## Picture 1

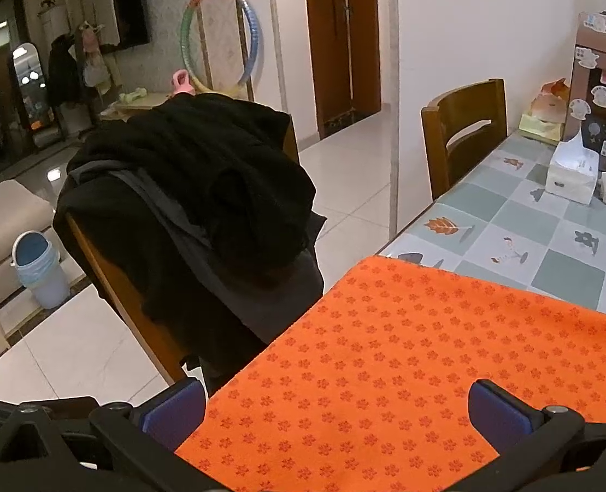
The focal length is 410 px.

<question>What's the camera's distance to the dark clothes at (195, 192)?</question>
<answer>0.542 m</answer>
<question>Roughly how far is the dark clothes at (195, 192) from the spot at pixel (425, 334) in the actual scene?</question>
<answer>0.351 m</answer>
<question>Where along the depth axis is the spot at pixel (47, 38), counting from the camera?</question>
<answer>3.911 m</answer>
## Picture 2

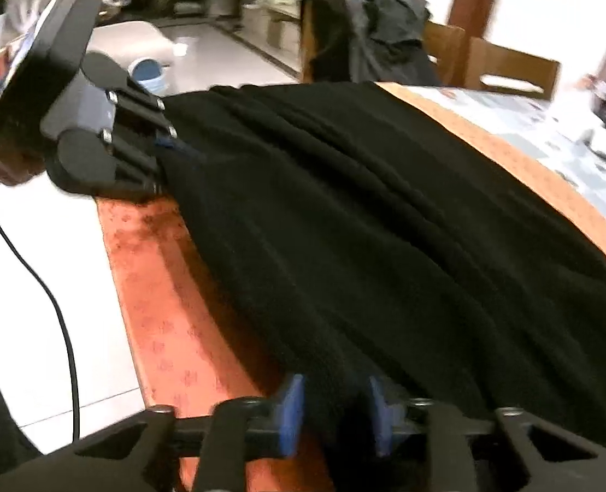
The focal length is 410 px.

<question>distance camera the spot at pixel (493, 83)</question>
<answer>0.957 m</answer>
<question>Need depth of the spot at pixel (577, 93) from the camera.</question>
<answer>0.921 m</answer>
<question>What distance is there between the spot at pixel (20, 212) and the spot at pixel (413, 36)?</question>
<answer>1.711 m</answer>
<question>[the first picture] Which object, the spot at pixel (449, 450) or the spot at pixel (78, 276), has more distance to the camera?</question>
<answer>The spot at pixel (78, 276)</answer>
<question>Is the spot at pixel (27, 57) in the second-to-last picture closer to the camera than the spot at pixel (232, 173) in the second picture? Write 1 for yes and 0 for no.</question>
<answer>0</answer>
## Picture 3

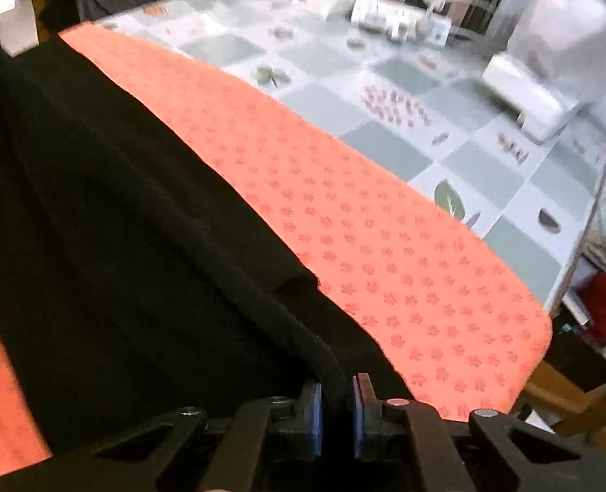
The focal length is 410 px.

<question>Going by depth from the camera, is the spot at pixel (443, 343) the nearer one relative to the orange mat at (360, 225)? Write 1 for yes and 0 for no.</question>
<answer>1</answer>
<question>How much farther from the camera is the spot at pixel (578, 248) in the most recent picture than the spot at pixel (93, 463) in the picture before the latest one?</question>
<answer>0.387 m</answer>
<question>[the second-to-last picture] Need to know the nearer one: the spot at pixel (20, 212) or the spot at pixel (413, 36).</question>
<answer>The spot at pixel (413, 36)</answer>
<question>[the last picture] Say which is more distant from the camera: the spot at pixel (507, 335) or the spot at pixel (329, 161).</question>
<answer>The spot at pixel (329, 161)</answer>
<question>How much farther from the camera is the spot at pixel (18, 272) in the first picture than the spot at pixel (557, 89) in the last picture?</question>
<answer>1.077 m</answer>
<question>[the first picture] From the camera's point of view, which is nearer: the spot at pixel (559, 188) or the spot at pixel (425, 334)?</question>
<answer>The spot at pixel (425, 334)</answer>
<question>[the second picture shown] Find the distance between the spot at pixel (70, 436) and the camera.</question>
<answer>0.894 m</answer>
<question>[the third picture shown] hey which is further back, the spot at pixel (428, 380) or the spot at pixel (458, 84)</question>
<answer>The spot at pixel (458, 84)</answer>
